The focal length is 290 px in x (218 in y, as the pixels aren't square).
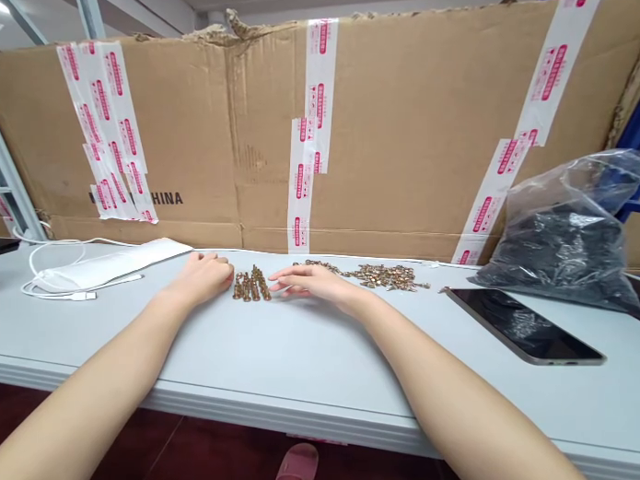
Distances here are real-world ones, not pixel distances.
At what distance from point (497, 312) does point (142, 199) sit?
0.726m

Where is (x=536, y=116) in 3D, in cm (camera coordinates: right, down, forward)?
(31.4, -24.0, 47.9)

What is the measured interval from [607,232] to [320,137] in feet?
1.433

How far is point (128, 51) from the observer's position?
449mm

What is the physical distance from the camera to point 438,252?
59.1 centimetres

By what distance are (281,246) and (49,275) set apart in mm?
411

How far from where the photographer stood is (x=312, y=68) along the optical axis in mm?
454

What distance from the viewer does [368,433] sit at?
0.782ft

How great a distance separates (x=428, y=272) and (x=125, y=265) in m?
0.539

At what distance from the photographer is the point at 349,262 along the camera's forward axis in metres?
0.548

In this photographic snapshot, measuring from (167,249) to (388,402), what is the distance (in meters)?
0.511

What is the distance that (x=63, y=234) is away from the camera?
63.3cm

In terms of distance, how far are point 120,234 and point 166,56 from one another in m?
0.471

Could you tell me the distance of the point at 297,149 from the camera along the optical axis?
20.18 inches

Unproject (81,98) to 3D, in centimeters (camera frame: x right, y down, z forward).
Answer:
(-43.6, -34.3, 48.1)

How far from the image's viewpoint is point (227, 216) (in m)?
0.584

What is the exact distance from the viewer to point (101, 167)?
543 mm

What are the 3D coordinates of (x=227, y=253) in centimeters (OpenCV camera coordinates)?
(-19.8, 3.9, 58.8)
